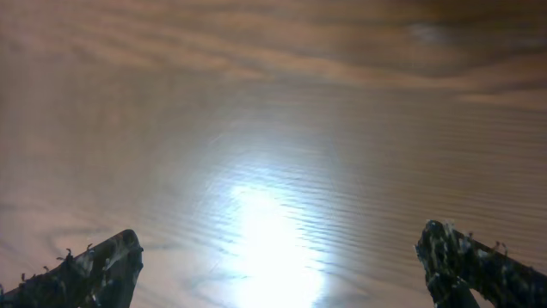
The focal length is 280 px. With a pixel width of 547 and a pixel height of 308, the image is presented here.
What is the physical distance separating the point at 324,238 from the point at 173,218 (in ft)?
0.50

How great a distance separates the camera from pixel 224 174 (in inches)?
10.33

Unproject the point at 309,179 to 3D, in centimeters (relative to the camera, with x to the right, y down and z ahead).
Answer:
(3.1, 2.2, 24.4)

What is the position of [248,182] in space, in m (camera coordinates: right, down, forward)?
(-0.023, 0.026, 0.258)

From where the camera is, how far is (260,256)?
0.889ft

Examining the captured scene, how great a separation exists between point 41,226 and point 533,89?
50.2cm

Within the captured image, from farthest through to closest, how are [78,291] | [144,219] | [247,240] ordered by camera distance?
1. [144,219]
2. [247,240]
3. [78,291]

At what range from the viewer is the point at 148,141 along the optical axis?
0.28 meters

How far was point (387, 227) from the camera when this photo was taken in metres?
0.24

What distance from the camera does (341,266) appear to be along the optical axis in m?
0.25

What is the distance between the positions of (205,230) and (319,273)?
0.12 metres

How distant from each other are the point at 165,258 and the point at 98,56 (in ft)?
0.71

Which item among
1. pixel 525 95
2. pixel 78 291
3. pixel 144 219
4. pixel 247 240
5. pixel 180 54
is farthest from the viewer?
pixel 144 219

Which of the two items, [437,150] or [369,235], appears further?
[369,235]

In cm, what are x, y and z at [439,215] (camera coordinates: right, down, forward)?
(13.4, 4.9, 22.4)

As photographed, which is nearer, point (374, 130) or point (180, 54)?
point (374, 130)

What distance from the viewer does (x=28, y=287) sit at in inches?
2.46

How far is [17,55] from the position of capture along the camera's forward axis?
0.955 ft

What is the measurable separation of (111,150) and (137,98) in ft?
0.21

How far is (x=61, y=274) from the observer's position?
68mm

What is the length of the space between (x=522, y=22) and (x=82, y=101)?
0.38 m

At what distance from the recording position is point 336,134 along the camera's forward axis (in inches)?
9.08
